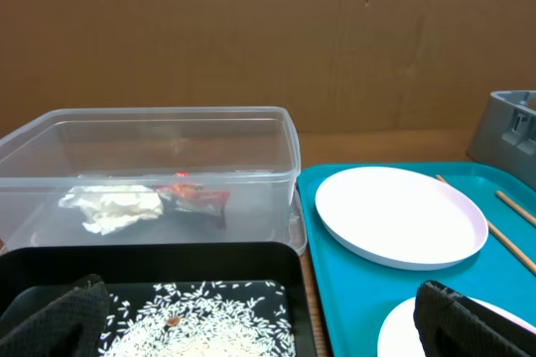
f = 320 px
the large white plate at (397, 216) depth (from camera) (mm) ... 384
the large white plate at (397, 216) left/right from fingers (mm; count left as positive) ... -161
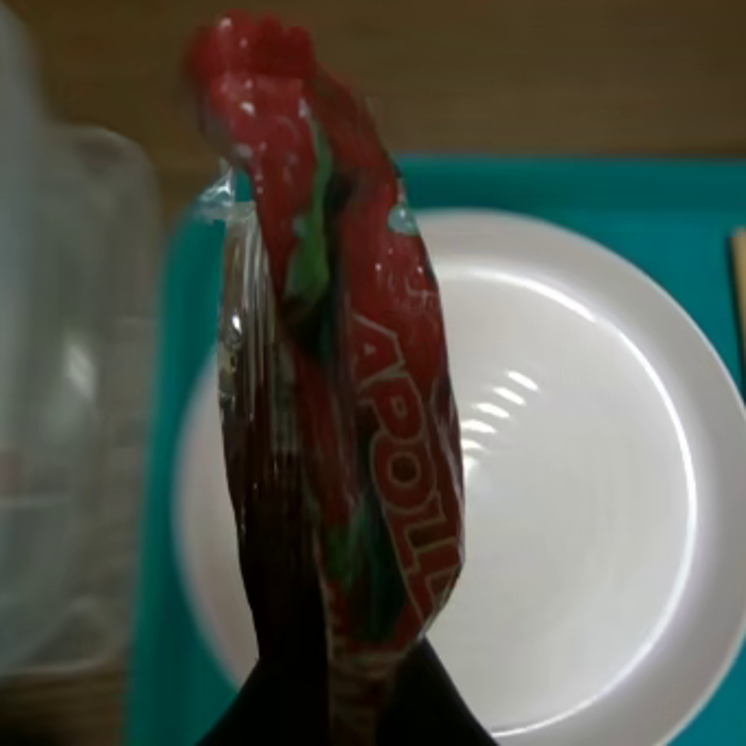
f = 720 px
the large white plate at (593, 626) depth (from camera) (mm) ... 234
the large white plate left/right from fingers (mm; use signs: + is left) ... -80
